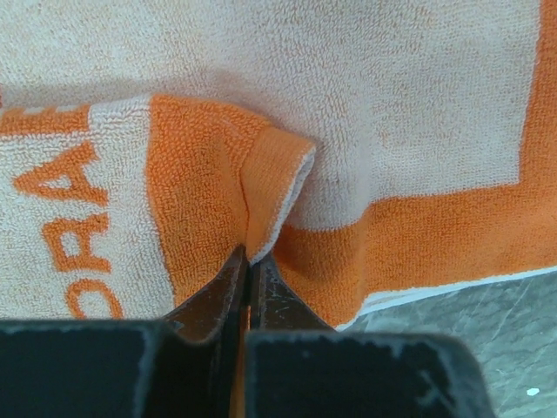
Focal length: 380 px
Input: Would you say the point at x=443, y=70 sits under 7 inches away from the camera? Write 1 for yes and 0 for no.
Output: 1
Input: how much deeper in the frame is the point at x=432, y=288 than the point at x=162, y=21
Output: 2.2 inches.
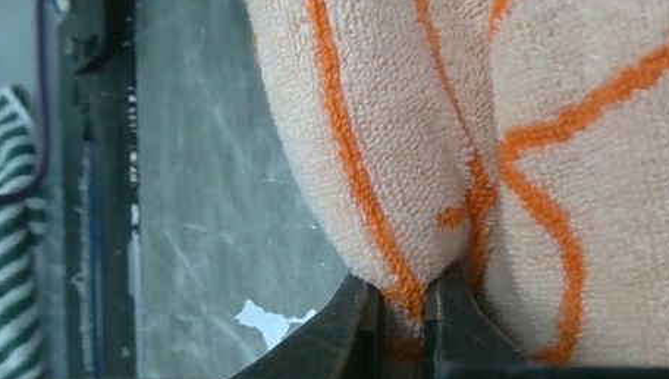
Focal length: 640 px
Input: Would you say the point at x=163, y=100 sits under 7.1 inches away from the camera? Write 1 for yes and 0 for no.
Output: 0
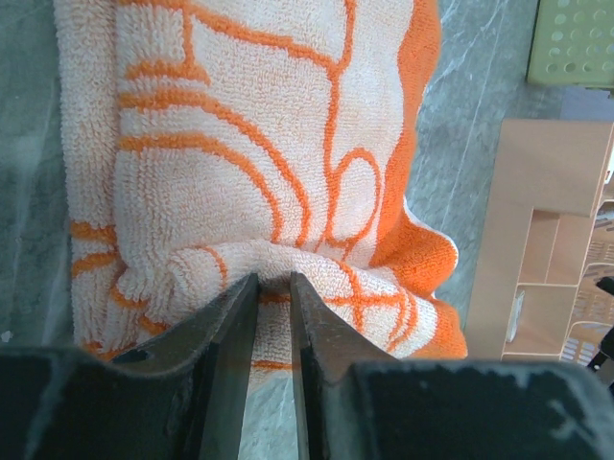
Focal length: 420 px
Input: Would you say the point at x=5, y=442 sits under 2 inches away from the camera? Write 1 for yes and 0 for no.
Output: 1
